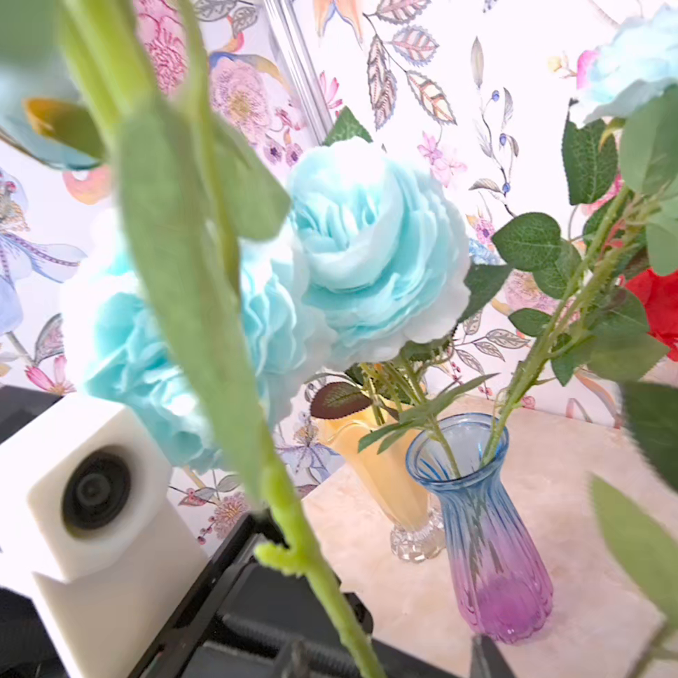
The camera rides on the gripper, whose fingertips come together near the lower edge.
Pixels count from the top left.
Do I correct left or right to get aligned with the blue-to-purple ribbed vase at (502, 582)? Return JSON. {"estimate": "right"}
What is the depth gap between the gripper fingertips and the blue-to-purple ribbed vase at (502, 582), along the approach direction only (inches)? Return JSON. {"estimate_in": 11.4}
